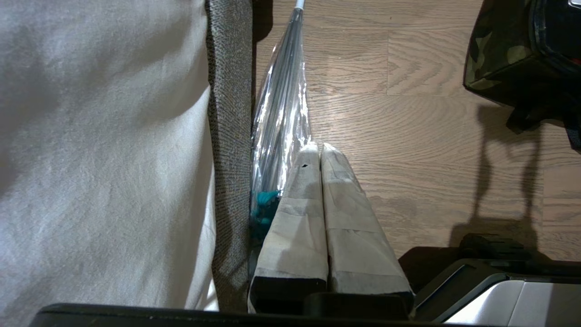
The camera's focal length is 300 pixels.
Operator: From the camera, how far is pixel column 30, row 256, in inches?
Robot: 3.4 inches.
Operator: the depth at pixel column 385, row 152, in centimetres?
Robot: 58.8 centimetres.
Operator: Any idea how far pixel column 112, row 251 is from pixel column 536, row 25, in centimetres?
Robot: 56.2 centimetres.
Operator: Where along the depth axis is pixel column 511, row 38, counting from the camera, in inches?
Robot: 18.1 inches.
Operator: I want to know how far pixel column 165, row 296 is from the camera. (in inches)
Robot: 6.2 inches.
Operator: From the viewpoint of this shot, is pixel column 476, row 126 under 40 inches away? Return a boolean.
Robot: True
